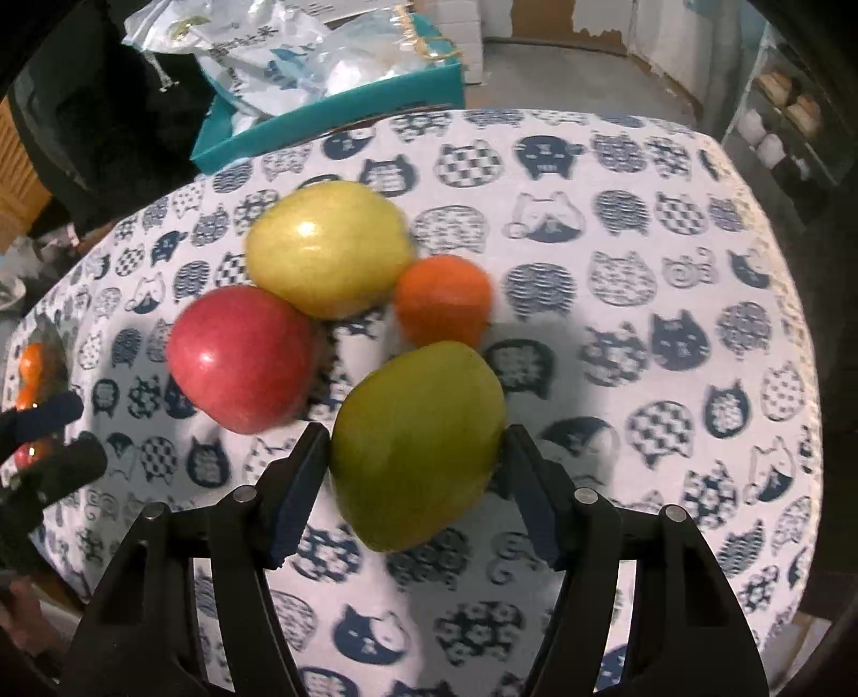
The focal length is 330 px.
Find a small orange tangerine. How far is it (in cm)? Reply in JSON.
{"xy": [442, 301], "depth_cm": 13.6}
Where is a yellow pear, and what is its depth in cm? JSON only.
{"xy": [327, 246], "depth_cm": 13.2}
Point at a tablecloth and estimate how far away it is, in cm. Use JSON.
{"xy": [670, 279], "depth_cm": 15.0}
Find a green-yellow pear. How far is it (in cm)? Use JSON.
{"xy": [415, 444], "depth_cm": 10.2}
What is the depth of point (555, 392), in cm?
15.2
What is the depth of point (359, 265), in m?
0.139
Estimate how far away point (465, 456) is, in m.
0.106
